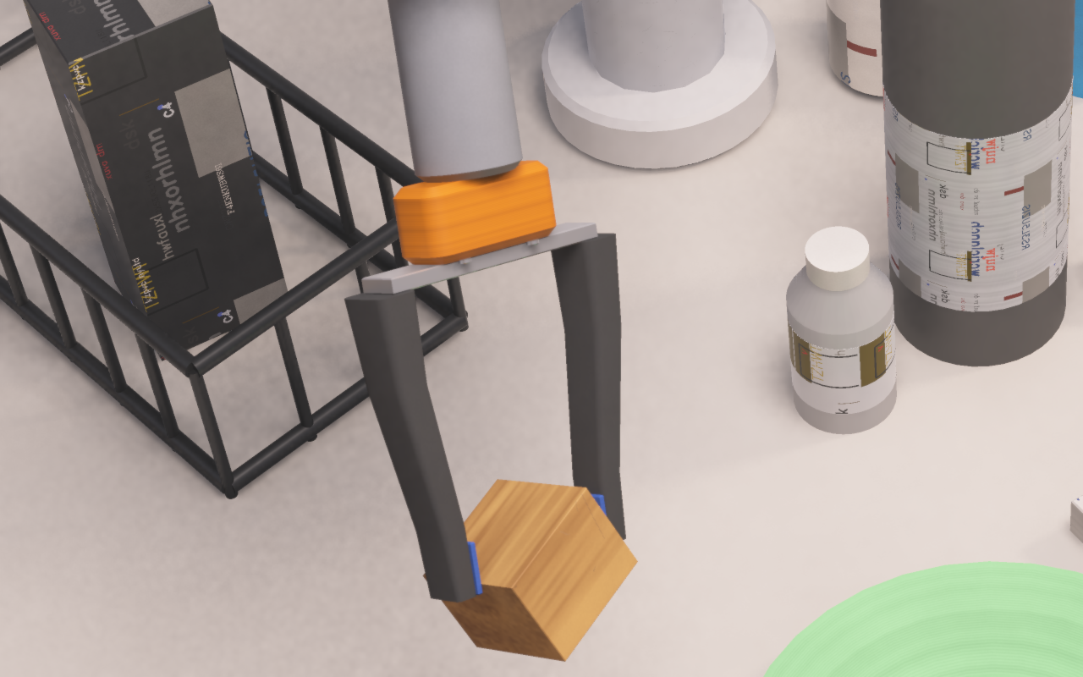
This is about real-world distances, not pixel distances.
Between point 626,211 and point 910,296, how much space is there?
0.605 ft

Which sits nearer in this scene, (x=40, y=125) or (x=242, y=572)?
(x=242, y=572)

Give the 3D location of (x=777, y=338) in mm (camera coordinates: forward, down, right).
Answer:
(1421, 0, 120)

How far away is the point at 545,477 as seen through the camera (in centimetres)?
137.5

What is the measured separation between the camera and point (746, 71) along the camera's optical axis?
4.949 feet

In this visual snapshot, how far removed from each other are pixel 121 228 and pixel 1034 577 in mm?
476

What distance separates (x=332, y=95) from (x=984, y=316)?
0.421 m

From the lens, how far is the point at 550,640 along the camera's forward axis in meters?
1.036

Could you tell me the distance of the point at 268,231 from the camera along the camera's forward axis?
1436mm

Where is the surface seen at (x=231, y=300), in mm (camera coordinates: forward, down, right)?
(1455, -20, -161)

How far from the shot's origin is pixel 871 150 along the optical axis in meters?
1.506

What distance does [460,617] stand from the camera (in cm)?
106.7

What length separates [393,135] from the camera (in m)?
1.558

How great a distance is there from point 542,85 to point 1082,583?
0.467 metres

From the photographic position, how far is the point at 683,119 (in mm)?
1490

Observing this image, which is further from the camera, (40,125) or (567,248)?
(40,125)

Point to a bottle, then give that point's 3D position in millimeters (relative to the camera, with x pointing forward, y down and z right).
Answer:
(841, 335), at (1320, -1, 141)

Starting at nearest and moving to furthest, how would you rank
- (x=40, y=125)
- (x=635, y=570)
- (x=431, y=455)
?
(x=431, y=455), (x=635, y=570), (x=40, y=125)
